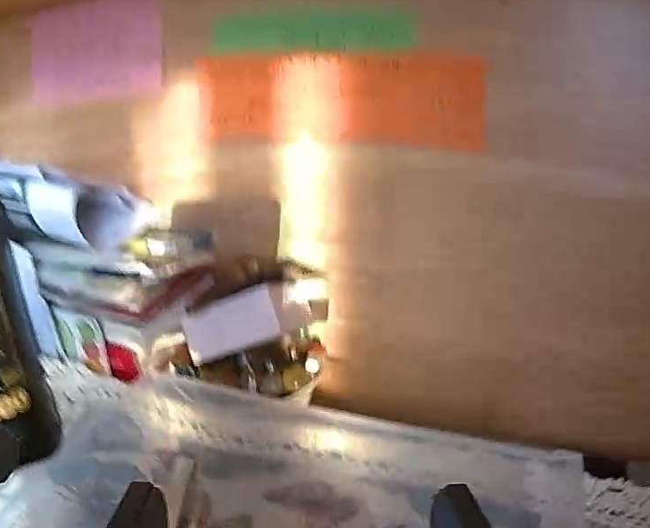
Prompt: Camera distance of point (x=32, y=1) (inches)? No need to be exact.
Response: Point (x=32, y=1) sits about 14 in away.

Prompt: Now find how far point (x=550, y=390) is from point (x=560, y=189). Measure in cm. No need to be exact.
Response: Close to 15 cm.

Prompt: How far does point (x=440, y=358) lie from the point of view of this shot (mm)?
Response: Maybe 400 mm.

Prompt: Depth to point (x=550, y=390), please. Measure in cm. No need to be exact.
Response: Close to 38 cm.

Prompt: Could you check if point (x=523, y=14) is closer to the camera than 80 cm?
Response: Yes

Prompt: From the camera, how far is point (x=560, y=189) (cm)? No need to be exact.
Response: Point (x=560, y=189) sits about 33 cm away.

